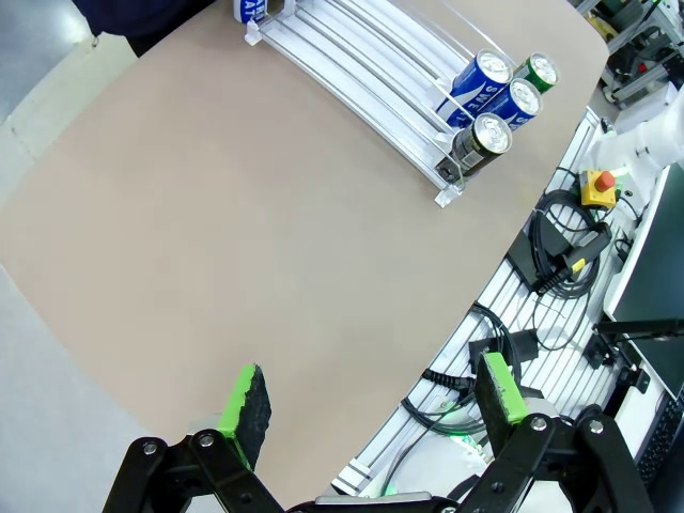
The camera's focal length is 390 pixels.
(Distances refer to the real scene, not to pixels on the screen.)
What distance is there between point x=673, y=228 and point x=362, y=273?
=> Around 34.2 in.
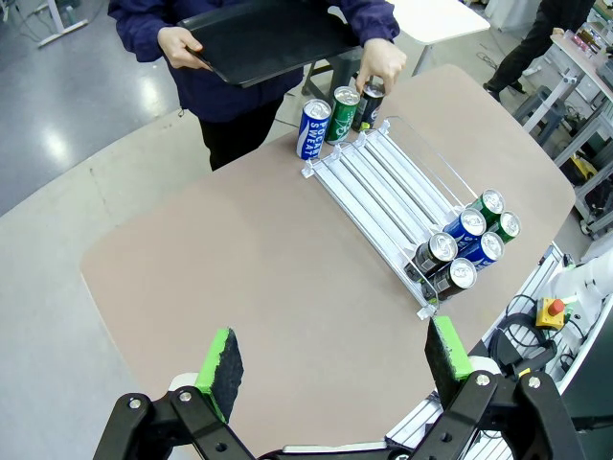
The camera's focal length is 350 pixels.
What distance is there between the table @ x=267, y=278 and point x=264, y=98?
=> Around 21.9 in.
